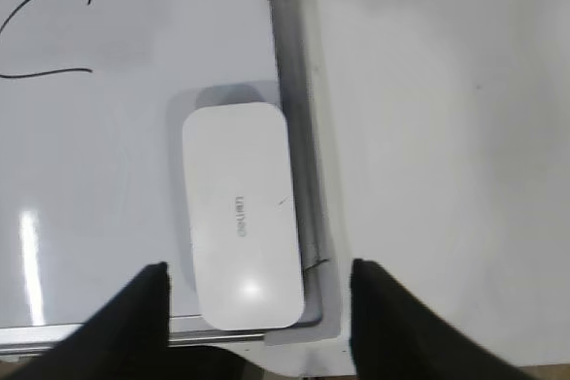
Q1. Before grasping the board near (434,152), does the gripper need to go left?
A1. no

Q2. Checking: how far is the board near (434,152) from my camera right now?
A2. roughly 0.302 m

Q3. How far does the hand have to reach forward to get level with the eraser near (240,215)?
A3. roughly 0.143 m

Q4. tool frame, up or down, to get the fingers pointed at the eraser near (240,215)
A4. down

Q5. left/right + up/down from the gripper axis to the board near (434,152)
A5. 0.115 m right / 0.028 m down

